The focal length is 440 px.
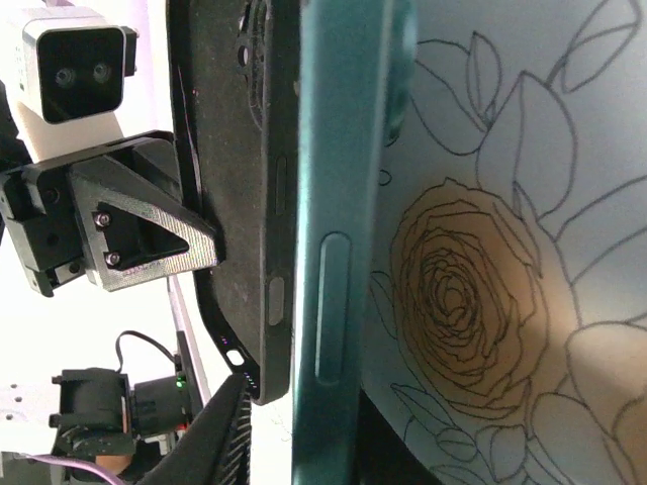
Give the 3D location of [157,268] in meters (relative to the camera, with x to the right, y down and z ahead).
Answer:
(-0.079, 0.012, 0.200)

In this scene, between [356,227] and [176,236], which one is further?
[176,236]

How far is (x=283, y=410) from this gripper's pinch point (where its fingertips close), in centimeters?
8.9

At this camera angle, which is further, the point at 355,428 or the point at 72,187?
the point at 72,187

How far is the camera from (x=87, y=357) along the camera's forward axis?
2.470 feet

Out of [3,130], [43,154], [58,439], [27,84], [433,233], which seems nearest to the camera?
[433,233]

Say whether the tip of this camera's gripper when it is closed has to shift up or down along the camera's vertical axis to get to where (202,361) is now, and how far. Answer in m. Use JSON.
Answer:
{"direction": "down", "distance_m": 0.088}

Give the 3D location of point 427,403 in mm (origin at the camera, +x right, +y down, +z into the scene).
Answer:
(19, 31, 84)

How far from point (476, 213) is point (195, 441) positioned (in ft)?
0.177

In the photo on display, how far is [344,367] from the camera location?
0.058 metres

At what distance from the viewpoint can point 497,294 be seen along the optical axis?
65 mm

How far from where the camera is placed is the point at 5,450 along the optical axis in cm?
39.4

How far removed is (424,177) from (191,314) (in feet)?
1.507

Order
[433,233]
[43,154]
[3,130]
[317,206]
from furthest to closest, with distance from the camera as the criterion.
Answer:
[3,130] → [43,154] → [433,233] → [317,206]

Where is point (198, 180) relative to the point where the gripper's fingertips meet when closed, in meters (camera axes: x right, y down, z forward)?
(-0.046, -0.061, 0.084)

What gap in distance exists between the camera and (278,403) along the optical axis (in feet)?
0.606

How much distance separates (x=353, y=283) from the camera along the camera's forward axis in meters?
0.054

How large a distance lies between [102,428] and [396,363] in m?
0.445

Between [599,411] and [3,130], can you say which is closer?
[599,411]

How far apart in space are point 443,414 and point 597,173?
0.050 m

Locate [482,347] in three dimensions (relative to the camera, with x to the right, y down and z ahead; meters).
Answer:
(0.024, 0.016, 0.069)

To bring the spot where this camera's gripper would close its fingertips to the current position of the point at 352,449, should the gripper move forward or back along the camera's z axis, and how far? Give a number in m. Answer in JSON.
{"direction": "back", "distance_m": 0.032}

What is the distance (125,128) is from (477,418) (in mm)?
651

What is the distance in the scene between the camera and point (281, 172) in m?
0.122

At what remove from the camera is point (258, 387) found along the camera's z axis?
0.168m

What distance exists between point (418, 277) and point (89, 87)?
7.20 inches

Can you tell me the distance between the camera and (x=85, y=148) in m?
0.206
